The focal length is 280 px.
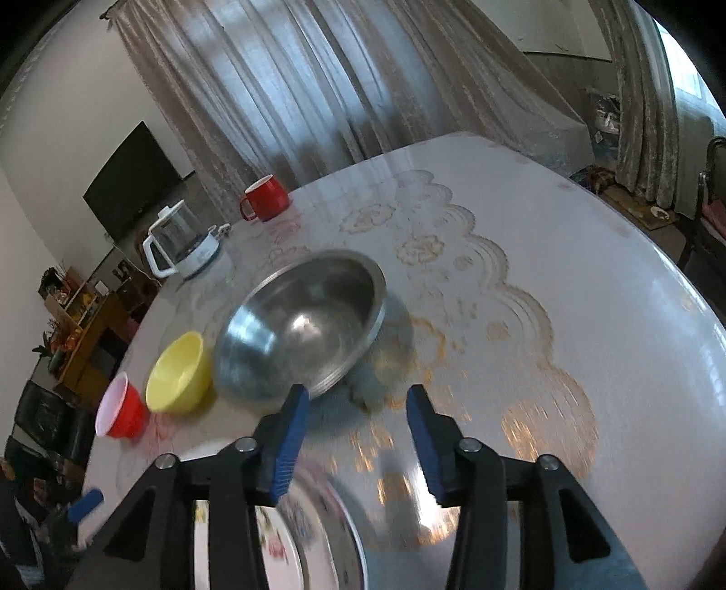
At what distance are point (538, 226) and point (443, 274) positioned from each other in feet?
0.456

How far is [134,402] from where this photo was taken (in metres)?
0.301

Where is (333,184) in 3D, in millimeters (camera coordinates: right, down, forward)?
(-58, -312, 603)

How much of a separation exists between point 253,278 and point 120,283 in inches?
106.82

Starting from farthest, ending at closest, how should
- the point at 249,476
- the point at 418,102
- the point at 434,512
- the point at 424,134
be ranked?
the point at 424,134
the point at 418,102
the point at 434,512
the point at 249,476

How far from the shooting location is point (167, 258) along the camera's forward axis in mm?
549

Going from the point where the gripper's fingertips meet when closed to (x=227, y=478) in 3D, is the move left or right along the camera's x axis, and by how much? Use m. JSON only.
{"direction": "left", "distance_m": 0.035}

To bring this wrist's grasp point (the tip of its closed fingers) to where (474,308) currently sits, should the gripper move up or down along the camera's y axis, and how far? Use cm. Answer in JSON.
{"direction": "up", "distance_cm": 4.4}

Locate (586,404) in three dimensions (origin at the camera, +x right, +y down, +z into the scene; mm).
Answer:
(159, 61, 138)

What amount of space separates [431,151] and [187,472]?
2.192 ft

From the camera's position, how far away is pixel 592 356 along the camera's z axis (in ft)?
0.509

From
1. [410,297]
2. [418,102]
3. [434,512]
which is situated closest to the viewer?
[434,512]

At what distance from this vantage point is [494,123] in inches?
44.01

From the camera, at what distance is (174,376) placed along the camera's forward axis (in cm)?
32.4

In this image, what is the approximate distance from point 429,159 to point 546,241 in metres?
0.371

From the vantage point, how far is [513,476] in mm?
61

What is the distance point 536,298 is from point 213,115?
76.57 inches

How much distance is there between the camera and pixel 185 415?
0.286m

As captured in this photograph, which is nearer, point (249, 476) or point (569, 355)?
point (249, 476)

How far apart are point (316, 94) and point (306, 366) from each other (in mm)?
1675

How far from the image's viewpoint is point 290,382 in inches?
9.99

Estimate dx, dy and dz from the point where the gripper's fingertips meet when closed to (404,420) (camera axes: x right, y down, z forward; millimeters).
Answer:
(33, 40, 63)

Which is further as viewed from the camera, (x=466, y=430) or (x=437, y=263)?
(x=437, y=263)

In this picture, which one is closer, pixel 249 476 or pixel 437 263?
pixel 249 476

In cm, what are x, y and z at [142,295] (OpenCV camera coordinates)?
(-198.3, -19.3, 199.8)

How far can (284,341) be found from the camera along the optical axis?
28.9cm

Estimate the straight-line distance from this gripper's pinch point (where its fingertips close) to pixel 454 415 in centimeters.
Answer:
9.0
